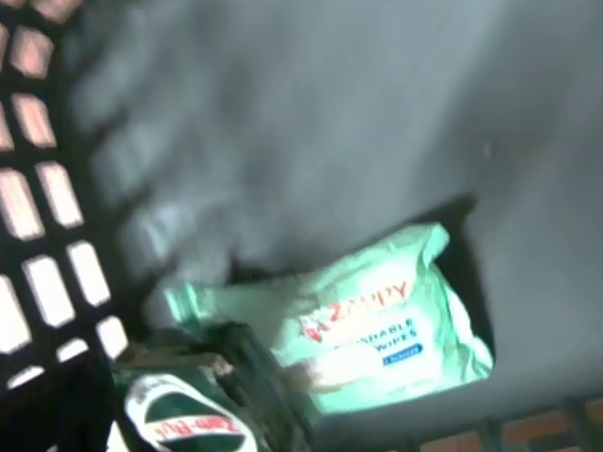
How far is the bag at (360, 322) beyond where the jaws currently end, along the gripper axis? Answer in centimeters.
9.0
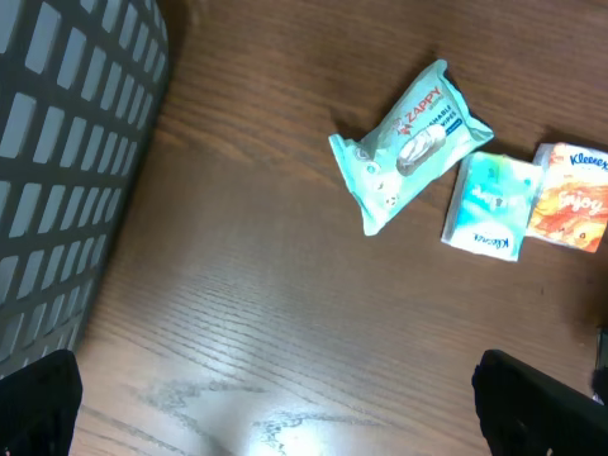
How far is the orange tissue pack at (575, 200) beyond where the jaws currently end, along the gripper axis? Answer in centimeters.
20.6
